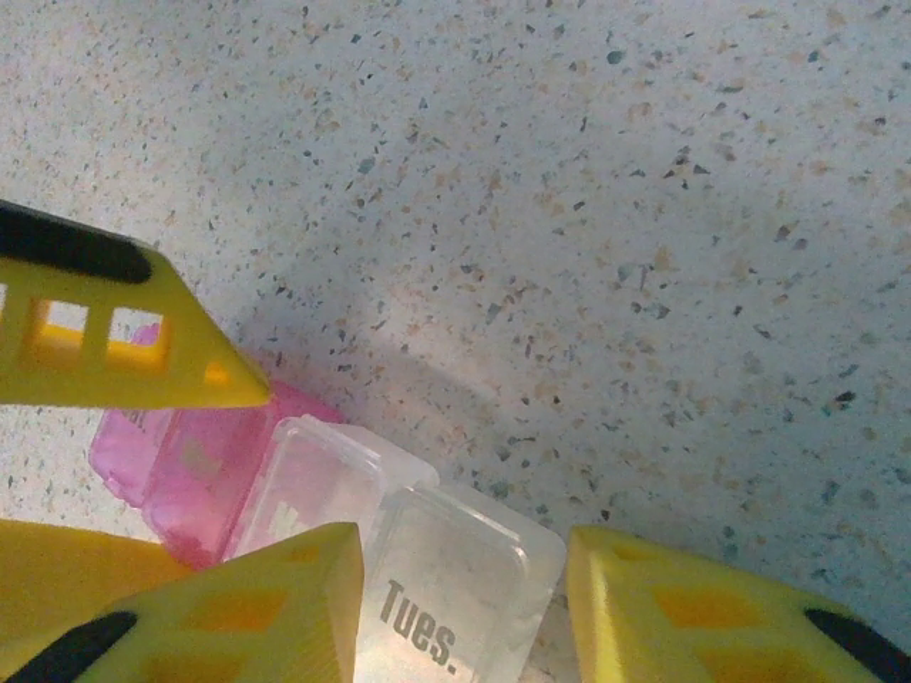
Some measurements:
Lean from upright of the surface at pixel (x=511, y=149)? about 90 deg
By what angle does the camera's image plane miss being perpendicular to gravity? about 31 deg
